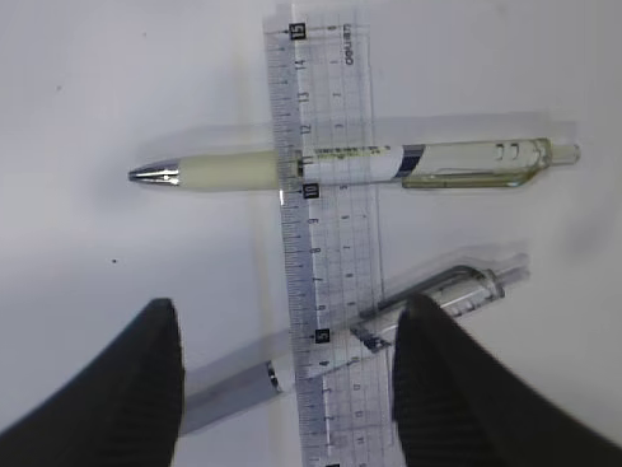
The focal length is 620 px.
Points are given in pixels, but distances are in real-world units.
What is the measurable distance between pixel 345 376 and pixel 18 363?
0.112 meters

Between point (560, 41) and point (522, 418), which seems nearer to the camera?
point (522, 418)

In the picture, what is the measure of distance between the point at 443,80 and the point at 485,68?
0.58 inches

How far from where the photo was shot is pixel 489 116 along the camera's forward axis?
0.698 ft

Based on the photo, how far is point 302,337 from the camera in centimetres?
21.8

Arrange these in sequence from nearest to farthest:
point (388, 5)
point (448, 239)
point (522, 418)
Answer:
point (522, 418) < point (388, 5) < point (448, 239)

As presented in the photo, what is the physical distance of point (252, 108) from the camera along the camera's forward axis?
0.662 feet

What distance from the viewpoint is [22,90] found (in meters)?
0.192

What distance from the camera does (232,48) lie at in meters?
0.197

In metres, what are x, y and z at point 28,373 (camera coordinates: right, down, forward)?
(-0.096, 0.047, 0.215)

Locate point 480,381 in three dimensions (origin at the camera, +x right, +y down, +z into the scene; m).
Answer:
(0.023, 0.020, 0.089)

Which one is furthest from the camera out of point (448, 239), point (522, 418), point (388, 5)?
point (448, 239)

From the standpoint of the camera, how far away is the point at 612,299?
0.236m

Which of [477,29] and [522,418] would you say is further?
[477,29]

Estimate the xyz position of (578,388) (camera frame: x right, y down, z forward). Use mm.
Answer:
(99, 57, 243)

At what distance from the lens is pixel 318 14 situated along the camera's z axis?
0.197 metres

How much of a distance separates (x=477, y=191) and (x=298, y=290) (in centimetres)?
7.1

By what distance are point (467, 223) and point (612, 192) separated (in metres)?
0.053

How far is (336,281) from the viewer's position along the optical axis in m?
0.217

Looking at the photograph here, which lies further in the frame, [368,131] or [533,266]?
[533,266]

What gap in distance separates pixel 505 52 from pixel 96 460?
0.184 meters

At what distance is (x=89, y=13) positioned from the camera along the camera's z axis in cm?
18.9
